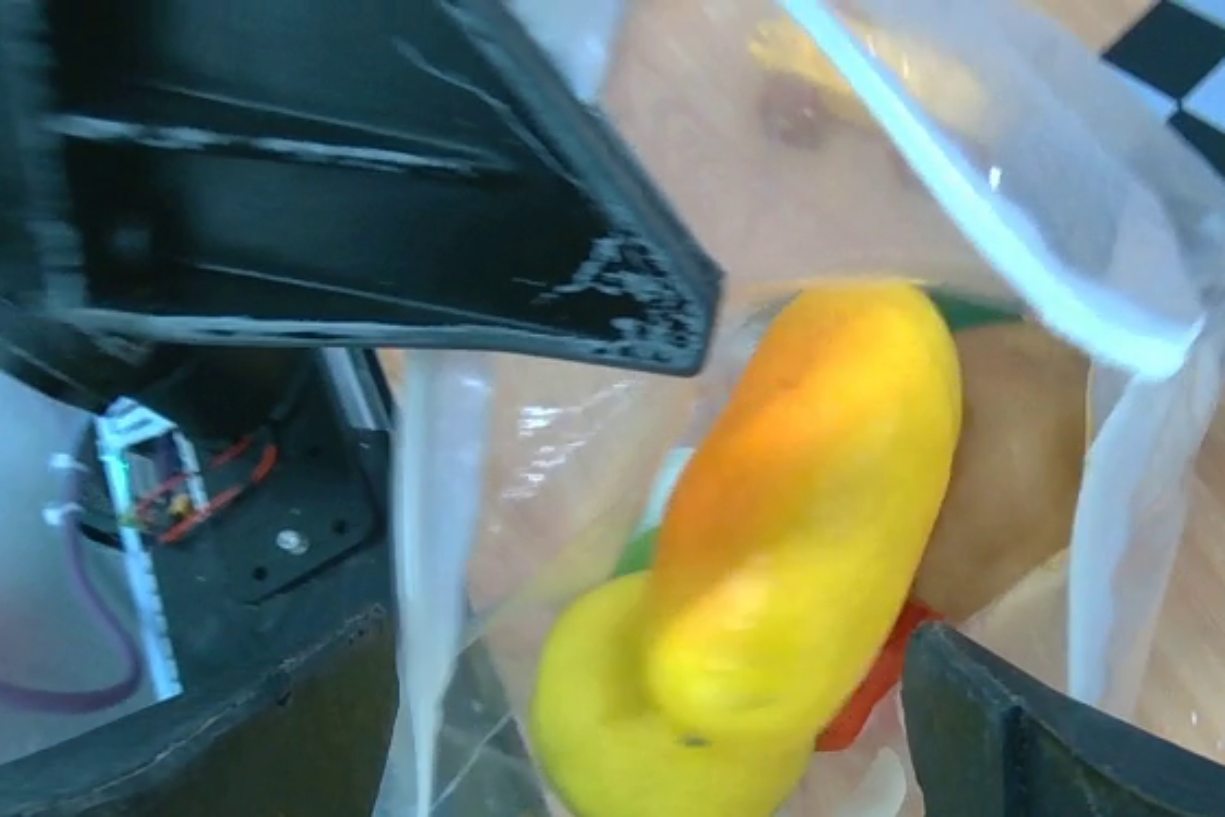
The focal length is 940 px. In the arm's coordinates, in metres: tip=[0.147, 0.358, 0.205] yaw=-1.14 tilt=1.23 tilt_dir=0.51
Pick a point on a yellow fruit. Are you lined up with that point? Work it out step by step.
Yellow fruit: pixel (678, 796)
Going straight down, the gripper lands at: (708, 682)
Gap right in the picture ≈ -0.018 m
Gap up in the picture ≈ -0.019 m
Picture right, in the arm's axes = (cos(yaw), sin(yaw)) = (cos(-1.14), sin(-1.14)) = (0.418, -0.909)
Picture up, in the arm's axes = (-sin(yaw), cos(yaw)) = (0.909, 0.418)
Move = gap right × picture right + gap up × picture up = -0.018 × (0.418, -0.909) + (-0.019) × (0.909, 0.418) = (-0.025, 0.008) m
Target = tip + move = (0.147, 0.358) + (-0.025, 0.008) = (0.122, 0.366) m
Length of the move = √((-0.025)² + 0.008²) = 0.026 m
Lined up (within 0.02 m)? 0.026 ≥ 0.02, so no
